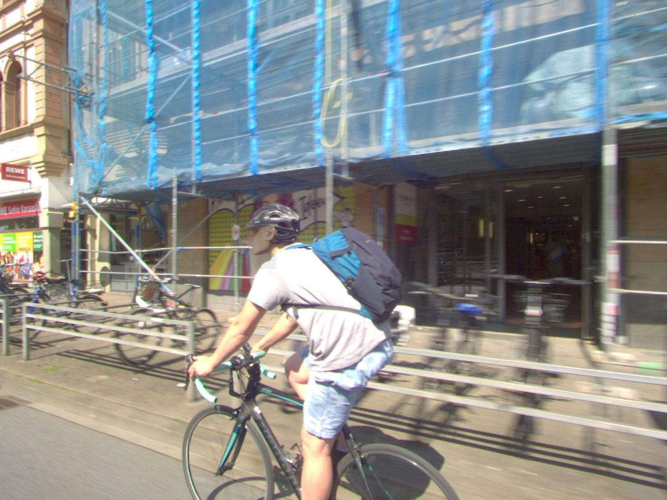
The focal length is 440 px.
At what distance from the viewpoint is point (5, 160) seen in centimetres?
1506

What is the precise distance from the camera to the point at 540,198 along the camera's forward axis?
1445 centimetres

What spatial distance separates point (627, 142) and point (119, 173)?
8.67 metres

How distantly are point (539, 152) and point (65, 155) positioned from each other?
555 inches

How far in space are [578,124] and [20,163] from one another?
1611 centimetres

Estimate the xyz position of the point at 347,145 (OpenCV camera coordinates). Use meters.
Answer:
(0.19, -1.40, 6.20)

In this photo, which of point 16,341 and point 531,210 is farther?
point 531,210

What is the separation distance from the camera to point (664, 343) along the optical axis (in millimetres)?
6056

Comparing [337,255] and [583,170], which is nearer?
[337,255]

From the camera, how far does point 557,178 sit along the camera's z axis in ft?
26.1

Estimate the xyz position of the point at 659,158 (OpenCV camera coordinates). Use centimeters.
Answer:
(433, -117, 613)

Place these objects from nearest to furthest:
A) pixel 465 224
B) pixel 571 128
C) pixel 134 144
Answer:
1. pixel 571 128
2. pixel 134 144
3. pixel 465 224

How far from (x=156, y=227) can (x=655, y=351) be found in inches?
489

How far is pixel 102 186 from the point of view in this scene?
9.26 metres

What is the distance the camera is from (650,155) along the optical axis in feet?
19.6

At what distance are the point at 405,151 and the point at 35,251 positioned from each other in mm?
13812

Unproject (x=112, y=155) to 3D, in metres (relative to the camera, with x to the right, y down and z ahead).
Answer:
(-4.70, -1.92, 9.23)

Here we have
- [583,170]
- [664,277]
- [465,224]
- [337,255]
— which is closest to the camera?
[337,255]

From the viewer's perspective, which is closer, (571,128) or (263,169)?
(571,128)

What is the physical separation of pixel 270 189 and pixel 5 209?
1283 centimetres

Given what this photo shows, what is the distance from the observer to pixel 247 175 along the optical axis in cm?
718

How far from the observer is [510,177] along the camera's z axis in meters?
8.27

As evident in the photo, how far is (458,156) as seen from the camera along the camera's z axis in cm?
575
